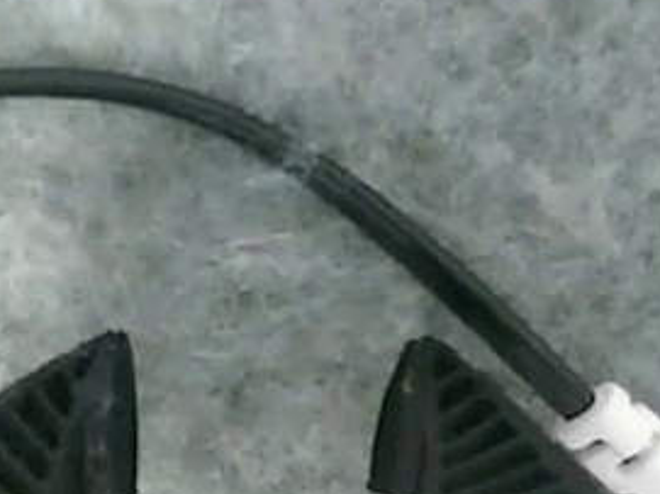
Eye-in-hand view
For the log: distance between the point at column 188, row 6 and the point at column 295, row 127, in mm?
about 18 millimeters
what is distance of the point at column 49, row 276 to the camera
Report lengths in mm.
about 124 millimeters
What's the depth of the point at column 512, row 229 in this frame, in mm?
about 132 millimeters
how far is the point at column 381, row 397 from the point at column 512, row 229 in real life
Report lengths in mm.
about 25 millimeters
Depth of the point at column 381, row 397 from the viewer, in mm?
about 133 millimeters
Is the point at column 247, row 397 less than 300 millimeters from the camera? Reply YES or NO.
YES
